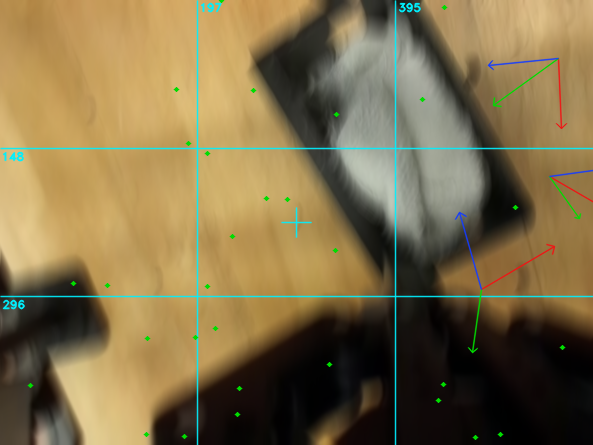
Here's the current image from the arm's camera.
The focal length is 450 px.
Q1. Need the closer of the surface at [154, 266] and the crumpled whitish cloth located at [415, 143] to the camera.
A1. crumpled whitish cloth located at [415, 143]

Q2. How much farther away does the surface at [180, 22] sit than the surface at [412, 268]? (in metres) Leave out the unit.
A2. 0.204

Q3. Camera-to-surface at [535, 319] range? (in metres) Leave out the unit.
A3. 0.115

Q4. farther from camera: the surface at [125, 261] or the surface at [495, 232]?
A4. surface at [125, 261]

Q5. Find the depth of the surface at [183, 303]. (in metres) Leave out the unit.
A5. 0.414

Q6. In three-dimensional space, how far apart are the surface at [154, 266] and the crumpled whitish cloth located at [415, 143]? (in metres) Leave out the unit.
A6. 0.270

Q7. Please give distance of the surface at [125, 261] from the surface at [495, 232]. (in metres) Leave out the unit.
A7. 0.326

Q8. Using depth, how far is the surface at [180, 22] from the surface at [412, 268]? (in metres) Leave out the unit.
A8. 0.296

